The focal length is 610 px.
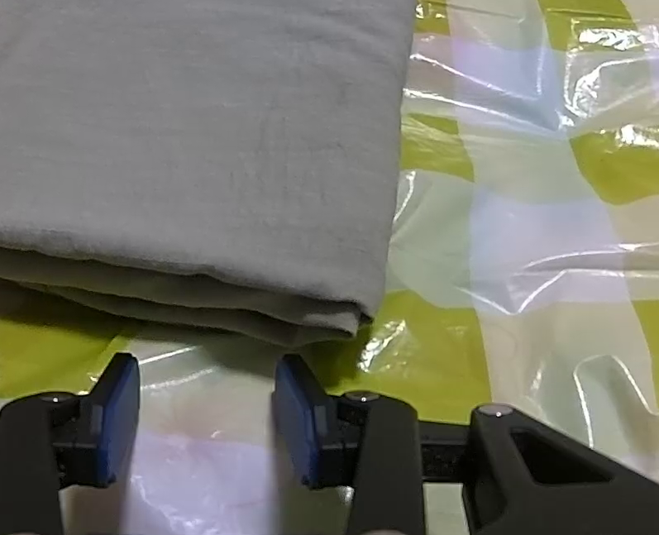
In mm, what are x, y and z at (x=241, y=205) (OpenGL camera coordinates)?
(-26, 19, -184)

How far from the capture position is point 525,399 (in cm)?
17.5

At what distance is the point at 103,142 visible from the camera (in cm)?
20.6

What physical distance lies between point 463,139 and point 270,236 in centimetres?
11.4

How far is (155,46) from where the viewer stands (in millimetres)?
241

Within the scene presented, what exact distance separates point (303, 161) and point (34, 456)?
0.469 ft

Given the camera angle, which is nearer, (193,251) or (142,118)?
(193,251)

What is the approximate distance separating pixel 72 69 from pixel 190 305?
0.424ft

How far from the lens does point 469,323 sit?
191 millimetres

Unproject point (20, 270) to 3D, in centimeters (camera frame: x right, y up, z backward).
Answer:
(-9.7, -0.2, -17.7)

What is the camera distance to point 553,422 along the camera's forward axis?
16.8cm

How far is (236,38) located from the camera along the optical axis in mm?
245

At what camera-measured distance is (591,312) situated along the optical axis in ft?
0.622

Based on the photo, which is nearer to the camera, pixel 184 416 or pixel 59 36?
pixel 184 416

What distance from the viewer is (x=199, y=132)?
21.0cm

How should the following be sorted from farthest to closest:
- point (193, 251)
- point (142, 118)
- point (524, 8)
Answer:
1. point (524, 8)
2. point (142, 118)
3. point (193, 251)

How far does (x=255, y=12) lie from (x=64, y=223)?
0.139m

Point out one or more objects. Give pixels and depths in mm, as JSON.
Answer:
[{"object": "glossy plastic sheet", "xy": [625, 130], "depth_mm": 259}]
